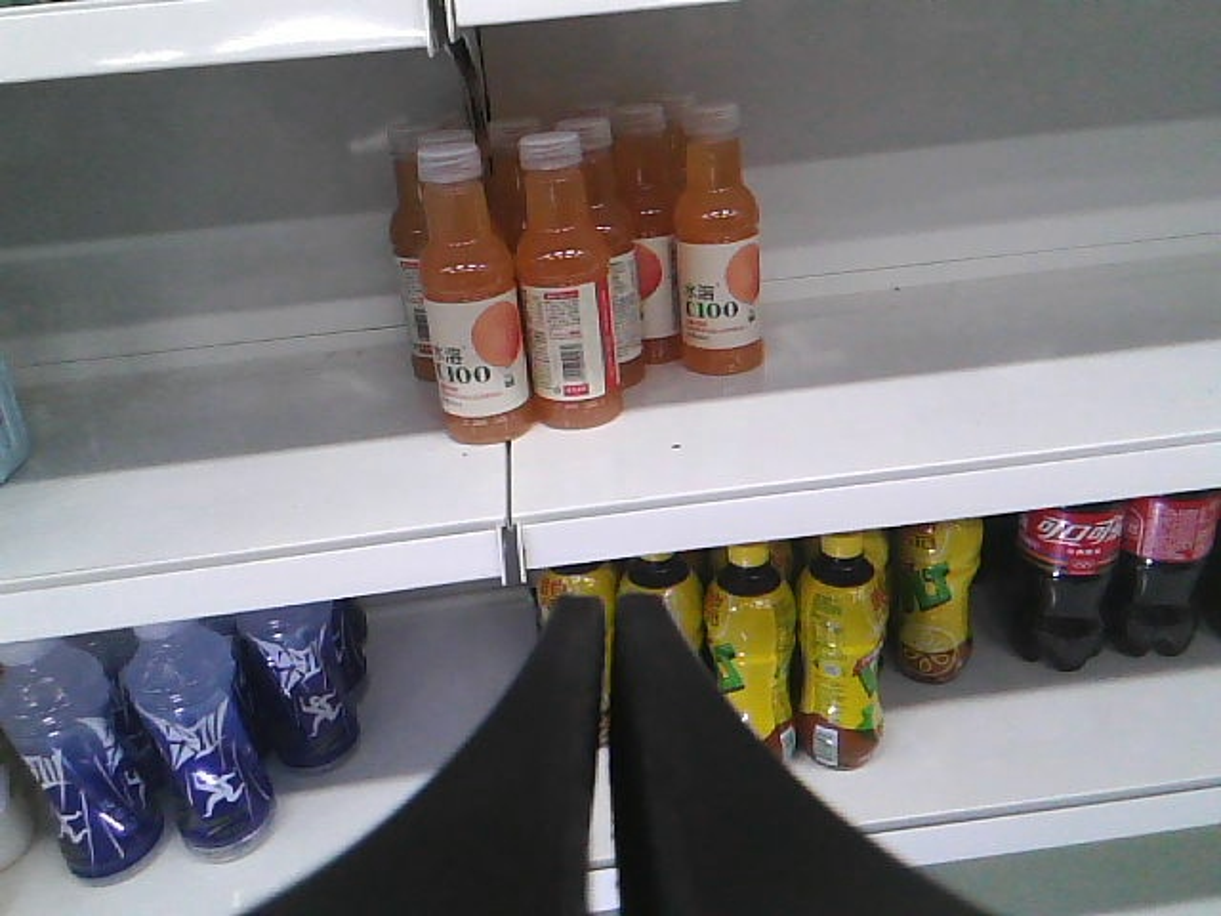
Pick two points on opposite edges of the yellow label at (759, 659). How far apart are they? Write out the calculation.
Real span: about 5.7 cm
Endpoints: (714, 659), (790, 659)
Span in the image = 790 - 714 = 76 px
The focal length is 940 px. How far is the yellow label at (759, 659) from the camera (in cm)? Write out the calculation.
Distance = focal length * real span / span in the image = 940 * 5.7 / 76 = 70.5 cm
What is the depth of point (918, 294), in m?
0.85
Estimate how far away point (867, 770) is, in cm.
74.4
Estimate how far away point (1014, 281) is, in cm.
86.3
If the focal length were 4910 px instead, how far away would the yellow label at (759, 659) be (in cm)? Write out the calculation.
Distance = focal length * real span / span in the image = 4910 * 5.7 / 76 = 368.2 cm
